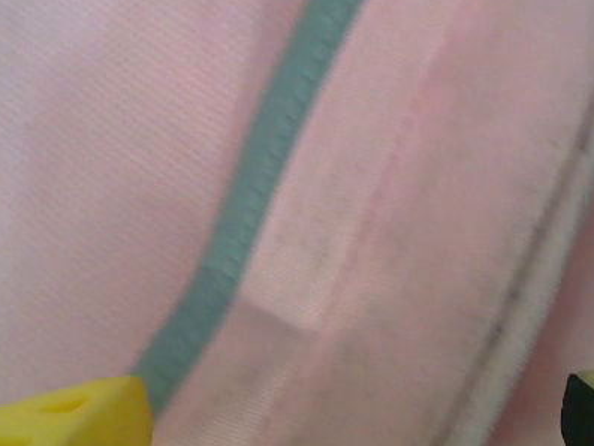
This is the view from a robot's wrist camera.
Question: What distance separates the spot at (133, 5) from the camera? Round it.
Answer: 5 inches

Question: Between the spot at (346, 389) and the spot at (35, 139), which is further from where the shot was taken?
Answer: The spot at (35, 139)

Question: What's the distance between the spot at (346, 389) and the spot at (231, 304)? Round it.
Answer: 1 inch

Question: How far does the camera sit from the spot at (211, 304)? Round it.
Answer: 4 inches

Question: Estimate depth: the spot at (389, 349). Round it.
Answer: 4 inches

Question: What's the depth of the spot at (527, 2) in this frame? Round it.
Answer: 4 inches

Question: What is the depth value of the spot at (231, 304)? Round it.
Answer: 4 inches

